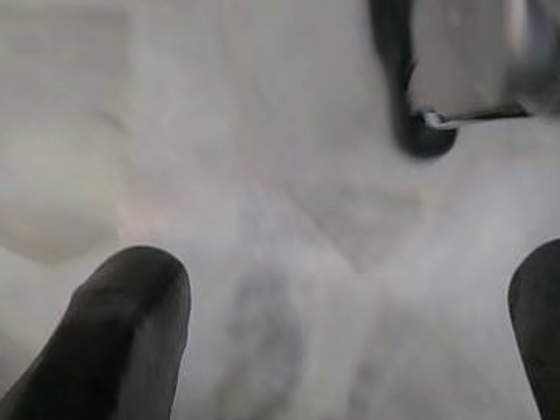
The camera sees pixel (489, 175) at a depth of 23.4 inches.
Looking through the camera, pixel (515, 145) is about 23.0 inches away.
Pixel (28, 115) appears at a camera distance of 24.1 inches.
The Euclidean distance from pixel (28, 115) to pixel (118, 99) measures 3.6 inches.
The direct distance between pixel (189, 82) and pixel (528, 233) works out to 14.2 inches.
